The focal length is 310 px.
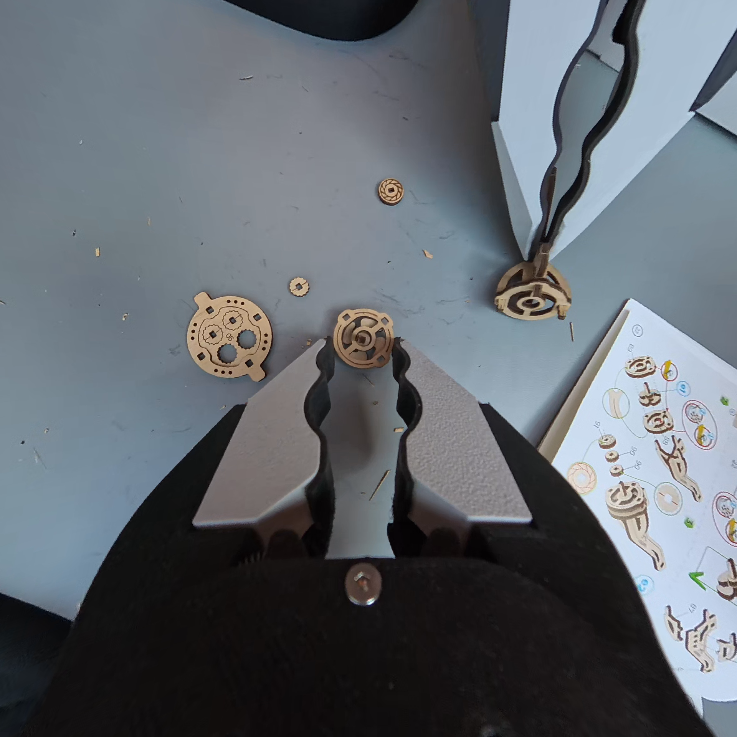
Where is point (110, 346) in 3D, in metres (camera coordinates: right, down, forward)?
(-0.129, -0.011, 0.154)

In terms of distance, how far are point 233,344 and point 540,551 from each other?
145 mm

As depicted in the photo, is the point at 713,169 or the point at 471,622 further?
the point at 713,169

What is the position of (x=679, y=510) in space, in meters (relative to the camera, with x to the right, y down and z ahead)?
(0.149, 0.068, 0.148)

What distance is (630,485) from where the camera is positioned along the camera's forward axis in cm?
14.8

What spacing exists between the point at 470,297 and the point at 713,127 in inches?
6.47

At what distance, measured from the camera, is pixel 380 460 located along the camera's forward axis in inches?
6.24

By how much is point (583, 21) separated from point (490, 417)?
12.2cm

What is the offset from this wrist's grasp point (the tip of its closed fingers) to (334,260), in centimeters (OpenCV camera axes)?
(-1.6, -4.3, 0.7)

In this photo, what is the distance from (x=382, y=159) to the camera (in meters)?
0.16

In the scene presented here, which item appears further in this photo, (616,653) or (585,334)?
(585,334)

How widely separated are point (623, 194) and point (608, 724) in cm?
21.6

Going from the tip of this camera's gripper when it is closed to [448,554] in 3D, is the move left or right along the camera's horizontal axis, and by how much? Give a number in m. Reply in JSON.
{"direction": "right", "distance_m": 0.016}

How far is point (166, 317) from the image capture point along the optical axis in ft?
0.51

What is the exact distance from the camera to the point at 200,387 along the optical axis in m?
0.16

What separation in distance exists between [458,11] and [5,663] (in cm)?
37.7

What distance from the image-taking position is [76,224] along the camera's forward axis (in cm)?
15.5

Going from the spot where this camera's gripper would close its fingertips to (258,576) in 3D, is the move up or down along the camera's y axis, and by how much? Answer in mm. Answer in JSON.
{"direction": "down", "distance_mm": 48}

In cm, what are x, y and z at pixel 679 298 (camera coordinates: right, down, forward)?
(16.7, -3.8, 16.6)

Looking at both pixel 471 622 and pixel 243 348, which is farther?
pixel 243 348

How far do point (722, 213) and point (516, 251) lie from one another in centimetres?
11.5

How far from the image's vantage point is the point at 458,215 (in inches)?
6.41

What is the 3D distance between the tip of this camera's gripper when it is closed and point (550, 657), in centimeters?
12.5

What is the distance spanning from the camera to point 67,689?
43 millimetres

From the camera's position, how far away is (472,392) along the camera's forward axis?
0.16 meters
